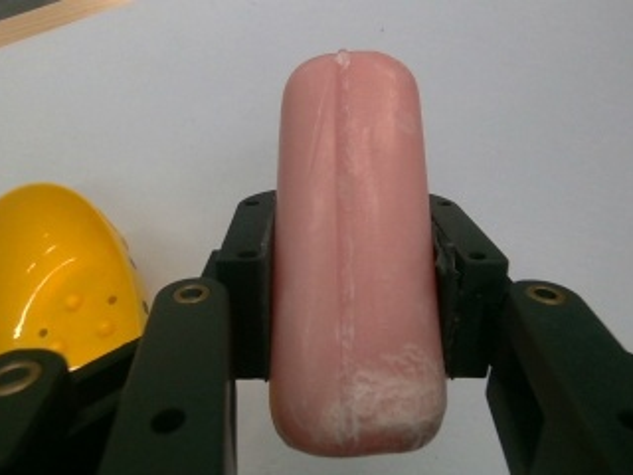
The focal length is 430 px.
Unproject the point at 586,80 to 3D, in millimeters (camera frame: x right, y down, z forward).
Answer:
(186, -109, 294)

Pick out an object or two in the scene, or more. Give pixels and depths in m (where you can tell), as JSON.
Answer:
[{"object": "pink toy", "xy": [353, 246]}, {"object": "glossy yellow plastic bowl-like shell", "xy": [36, 284], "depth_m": 0.193}]

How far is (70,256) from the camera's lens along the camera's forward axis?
7.78 inches

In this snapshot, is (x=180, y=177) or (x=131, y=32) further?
(x=131, y=32)

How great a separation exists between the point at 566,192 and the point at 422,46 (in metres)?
0.146

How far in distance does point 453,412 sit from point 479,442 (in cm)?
1.6

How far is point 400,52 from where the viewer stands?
0.309 m

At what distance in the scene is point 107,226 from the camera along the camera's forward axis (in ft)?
0.586

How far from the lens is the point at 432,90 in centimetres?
29.1

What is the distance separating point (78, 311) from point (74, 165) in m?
0.110

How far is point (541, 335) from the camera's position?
0.211 ft

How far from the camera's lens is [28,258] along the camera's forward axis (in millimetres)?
192

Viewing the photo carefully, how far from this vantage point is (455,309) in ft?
0.257

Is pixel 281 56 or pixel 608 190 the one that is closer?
pixel 608 190

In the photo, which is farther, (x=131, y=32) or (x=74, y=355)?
(x=131, y=32)

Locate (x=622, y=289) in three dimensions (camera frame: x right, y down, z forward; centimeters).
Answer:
(16.2, 2.8, 22.6)

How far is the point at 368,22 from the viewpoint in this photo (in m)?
0.323

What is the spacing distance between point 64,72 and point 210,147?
126mm
